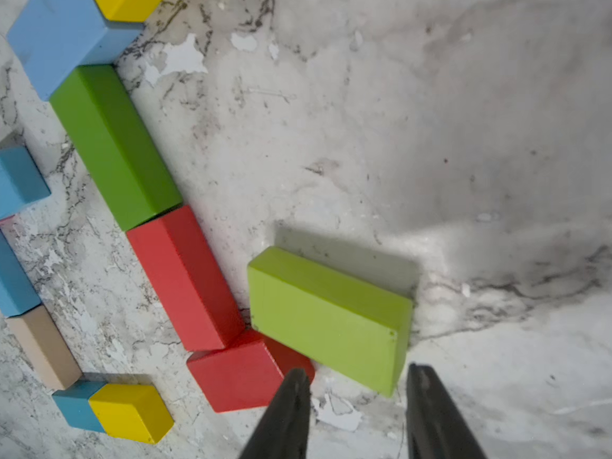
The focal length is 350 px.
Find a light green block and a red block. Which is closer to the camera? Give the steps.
Light green block: pixel (338, 319), depth ≈ 11.6 cm
Red block: pixel (170, 242), depth ≈ 14.7 cm
Comparison: 11.6 < 14.7
Answer: light green block
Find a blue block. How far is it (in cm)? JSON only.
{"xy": [60, 36], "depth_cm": 13.3}
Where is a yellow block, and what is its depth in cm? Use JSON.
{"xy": [127, 407], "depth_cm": 22.0}
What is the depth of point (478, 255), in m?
0.109
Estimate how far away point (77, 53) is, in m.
0.132
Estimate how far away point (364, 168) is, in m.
0.115
